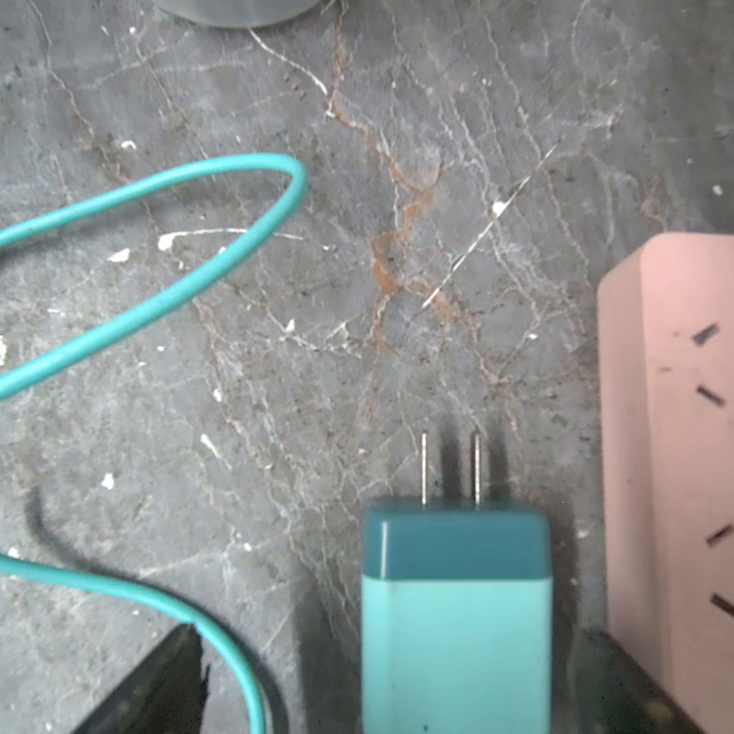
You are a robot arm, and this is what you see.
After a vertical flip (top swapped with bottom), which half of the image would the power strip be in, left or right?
right
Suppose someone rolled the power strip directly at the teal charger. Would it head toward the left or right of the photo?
left
